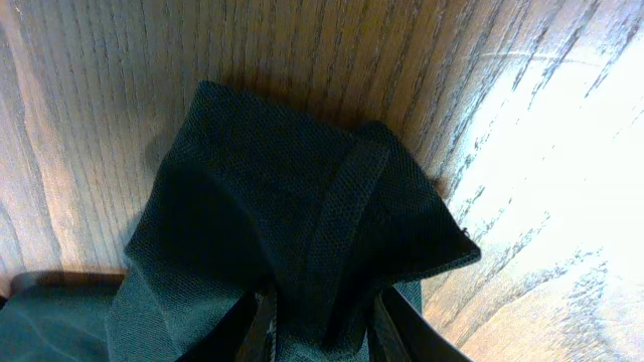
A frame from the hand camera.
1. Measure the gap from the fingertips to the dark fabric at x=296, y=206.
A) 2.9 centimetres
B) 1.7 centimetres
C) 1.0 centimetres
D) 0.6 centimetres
A
